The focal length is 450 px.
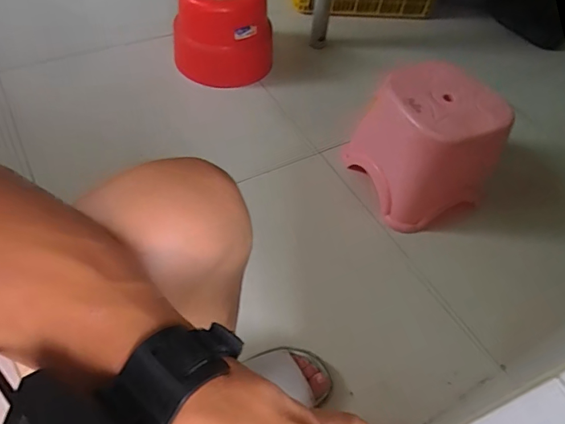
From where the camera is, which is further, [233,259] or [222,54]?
[222,54]

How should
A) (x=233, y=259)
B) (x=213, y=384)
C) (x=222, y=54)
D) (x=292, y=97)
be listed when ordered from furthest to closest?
(x=292, y=97) → (x=222, y=54) → (x=233, y=259) → (x=213, y=384)

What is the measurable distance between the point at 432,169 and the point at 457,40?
91.5 centimetres

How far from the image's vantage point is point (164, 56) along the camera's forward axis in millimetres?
1254

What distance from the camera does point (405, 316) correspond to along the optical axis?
928 millimetres

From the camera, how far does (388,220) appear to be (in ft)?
3.130

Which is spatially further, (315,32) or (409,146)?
(315,32)

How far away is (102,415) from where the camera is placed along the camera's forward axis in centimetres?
18.4

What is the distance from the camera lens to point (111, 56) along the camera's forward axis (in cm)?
129.9

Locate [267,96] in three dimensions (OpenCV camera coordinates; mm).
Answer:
(-41, -324, 1255)

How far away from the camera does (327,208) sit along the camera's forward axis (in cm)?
101.9

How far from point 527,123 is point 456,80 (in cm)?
39.5

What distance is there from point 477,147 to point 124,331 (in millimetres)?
790

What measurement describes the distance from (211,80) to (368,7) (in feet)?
2.027

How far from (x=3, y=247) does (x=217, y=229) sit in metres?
0.128

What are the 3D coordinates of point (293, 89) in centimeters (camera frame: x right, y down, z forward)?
(3.2, -35.4, 129.1)

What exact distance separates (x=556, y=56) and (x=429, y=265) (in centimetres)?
98.5

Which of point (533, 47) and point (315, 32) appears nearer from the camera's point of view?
point (315, 32)

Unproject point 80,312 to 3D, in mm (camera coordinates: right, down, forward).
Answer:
(-100, 50, 221)

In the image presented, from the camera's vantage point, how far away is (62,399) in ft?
0.622

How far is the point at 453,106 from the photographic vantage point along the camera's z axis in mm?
854

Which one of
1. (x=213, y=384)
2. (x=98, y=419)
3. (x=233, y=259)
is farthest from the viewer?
(x=233, y=259)

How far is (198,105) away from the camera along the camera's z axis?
50.56 inches
